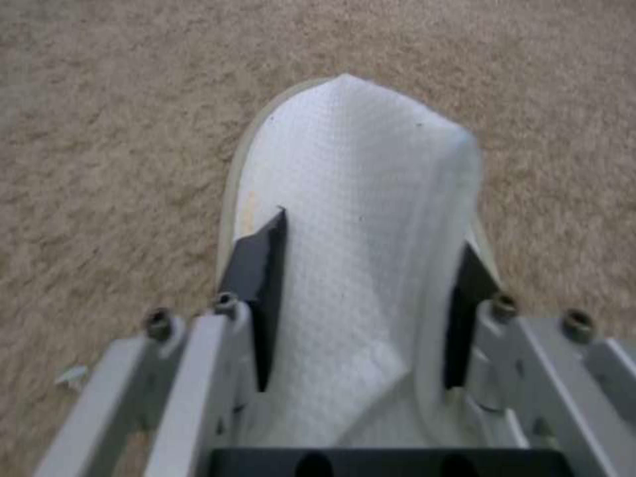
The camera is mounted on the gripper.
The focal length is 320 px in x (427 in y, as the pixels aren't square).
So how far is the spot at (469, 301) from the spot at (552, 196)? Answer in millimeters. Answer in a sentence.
The distance from the spot at (469, 301) to the spot at (552, 196) is 106 mm.

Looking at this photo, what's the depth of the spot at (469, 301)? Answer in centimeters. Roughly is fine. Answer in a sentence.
The camera sees the spot at (469, 301) at a depth of 9 cm.

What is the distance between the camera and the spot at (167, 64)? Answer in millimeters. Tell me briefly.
The depth of the spot at (167, 64) is 194 mm.

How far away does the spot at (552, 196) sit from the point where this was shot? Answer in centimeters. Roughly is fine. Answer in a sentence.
Seen from the camera, the spot at (552, 196) lies at a depth of 16 cm.

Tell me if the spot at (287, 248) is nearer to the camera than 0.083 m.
no

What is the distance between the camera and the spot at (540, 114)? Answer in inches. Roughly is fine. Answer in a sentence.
Measured from the camera, the spot at (540, 114) is 8 in away.

